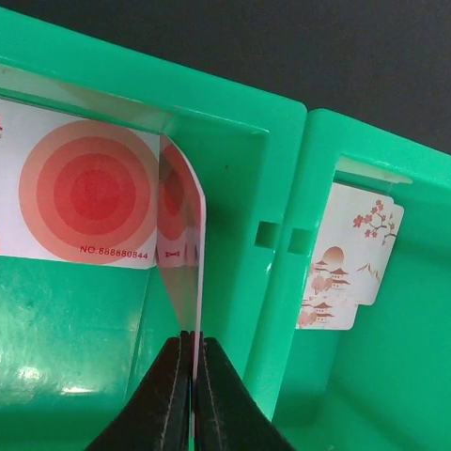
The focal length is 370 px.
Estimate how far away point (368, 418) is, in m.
0.190
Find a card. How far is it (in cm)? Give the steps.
Location: (14, 178)
Edge pixels: (21, 256), (38, 108)
Span in pixels = sqrt((38 - 21)**2 + (256 - 108)**2) = 149 px
True span ~ 5.4 cm
Distance from the camera = focal length * true span / span in pixels = 370 * 5.4 / 149 = 13.4 cm
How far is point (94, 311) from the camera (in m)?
0.164
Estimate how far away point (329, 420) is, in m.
0.214
